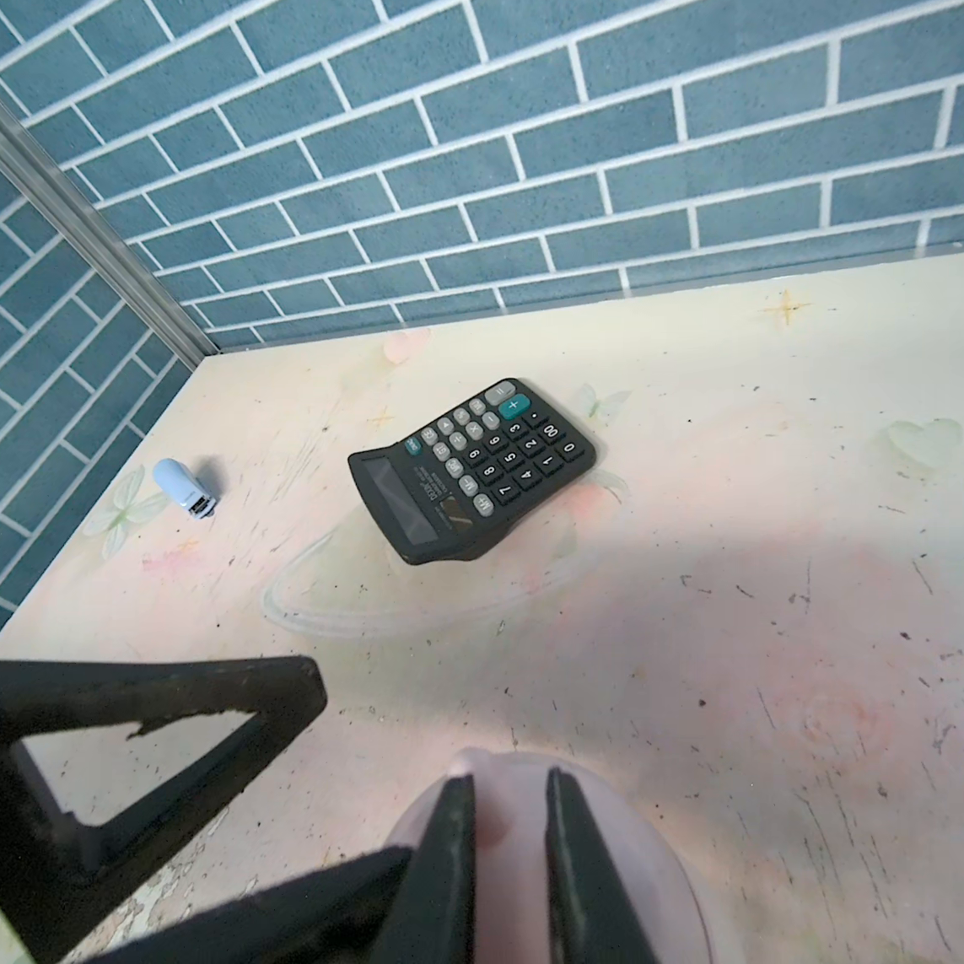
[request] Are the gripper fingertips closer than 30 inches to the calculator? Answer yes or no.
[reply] yes
